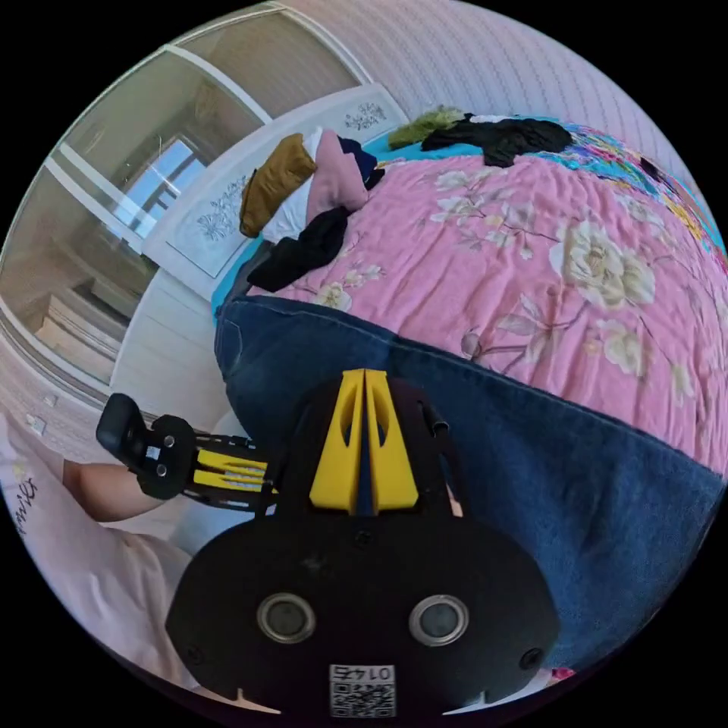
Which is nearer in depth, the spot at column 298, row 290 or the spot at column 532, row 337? The spot at column 532, row 337 is the nearer one.
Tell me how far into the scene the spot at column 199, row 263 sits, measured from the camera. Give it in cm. It's roughly 78.3 centimetres from the lens.
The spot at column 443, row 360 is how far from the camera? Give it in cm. Maybe 20.6 centimetres.
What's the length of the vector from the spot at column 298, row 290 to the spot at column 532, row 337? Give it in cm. Around 42.3 centimetres, point to point.
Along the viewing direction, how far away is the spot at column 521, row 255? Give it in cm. 21.8 centimetres.
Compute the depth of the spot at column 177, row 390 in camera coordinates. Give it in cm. The camera is 109.1 centimetres from the spot at column 177, row 390.
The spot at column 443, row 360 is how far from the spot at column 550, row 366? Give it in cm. Somewhere around 10.9 centimetres.
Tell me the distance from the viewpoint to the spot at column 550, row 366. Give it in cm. I'd estimate 15.6 centimetres.
